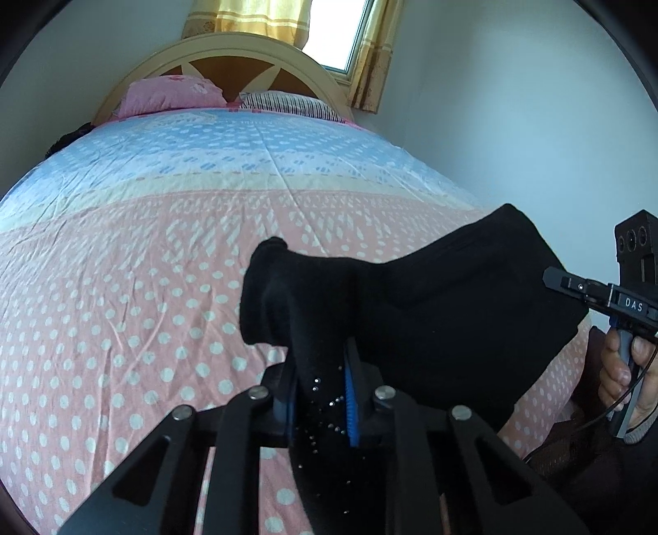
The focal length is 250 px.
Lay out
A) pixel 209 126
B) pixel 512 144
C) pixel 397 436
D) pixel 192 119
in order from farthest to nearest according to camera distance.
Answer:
pixel 512 144, pixel 192 119, pixel 209 126, pixel 397 436

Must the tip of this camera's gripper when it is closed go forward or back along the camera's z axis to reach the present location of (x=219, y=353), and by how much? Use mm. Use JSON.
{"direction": "forward", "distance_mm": 27}

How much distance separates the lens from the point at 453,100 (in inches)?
55.87

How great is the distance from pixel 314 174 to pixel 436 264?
348 millimetres

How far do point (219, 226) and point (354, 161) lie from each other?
48.4 centimetres

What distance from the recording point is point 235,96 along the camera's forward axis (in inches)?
50.81

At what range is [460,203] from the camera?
582 millimetres

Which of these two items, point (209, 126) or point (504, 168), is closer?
point (209, 126)

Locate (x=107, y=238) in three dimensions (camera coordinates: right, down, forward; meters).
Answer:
(-0.244, -0.049, 0.206)

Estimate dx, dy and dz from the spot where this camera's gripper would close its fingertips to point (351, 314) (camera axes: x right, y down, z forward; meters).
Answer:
(0.016, -0.017, 0.000)

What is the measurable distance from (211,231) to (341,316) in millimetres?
198

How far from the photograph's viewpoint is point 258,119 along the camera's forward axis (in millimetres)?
877

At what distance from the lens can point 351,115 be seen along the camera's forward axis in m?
1.65

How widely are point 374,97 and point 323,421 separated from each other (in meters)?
2.14

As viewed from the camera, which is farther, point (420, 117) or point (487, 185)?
point (420, 117)

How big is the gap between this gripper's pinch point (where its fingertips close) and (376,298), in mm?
42

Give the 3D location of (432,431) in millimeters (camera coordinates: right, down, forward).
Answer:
(35, 47, 63)

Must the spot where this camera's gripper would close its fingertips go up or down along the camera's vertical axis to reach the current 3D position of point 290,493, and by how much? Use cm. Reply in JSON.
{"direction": "down", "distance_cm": 8.2}

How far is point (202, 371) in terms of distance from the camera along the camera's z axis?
14.4 cm

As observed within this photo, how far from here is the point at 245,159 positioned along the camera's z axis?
440mm

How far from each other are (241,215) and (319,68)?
5.833 feet

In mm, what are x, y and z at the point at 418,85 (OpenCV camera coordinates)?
(873, -1760, 1634)

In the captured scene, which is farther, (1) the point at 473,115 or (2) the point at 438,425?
(1) the point at 473,115

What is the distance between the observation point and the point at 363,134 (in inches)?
44.11

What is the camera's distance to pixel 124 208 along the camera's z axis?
0.25m

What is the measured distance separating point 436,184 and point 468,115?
1.38 metres

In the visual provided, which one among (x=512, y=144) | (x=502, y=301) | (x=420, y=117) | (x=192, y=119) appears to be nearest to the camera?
(x=502, y=301)
